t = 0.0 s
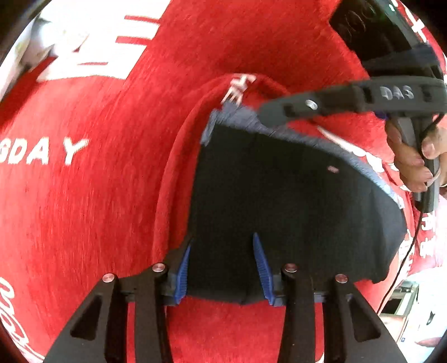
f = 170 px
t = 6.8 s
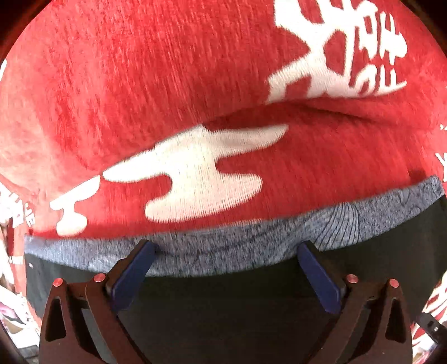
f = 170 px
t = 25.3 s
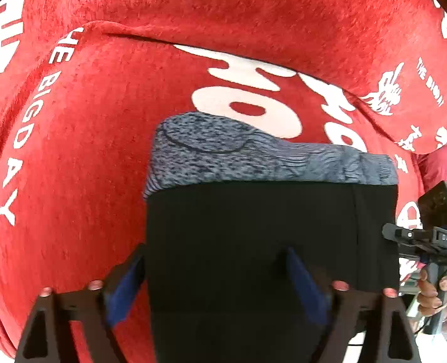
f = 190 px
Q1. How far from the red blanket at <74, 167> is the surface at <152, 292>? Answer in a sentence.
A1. The 3D distance between the surface at <152, 292> and the red blanket at <74, 167> comes to 4.7 inches.

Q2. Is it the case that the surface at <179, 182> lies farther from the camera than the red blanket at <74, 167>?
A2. Nope.

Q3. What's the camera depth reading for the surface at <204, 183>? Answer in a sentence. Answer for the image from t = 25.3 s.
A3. The camera is separated from the surface at <204, 183> by 3.4 inches.

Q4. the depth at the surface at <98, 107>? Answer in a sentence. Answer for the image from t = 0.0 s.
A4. The surface at <98, 107> is at a depth of 4.9 inches.

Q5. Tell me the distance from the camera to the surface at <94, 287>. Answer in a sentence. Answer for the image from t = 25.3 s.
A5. The scene depth at the surface at <94, 287> is 2.5 inches.

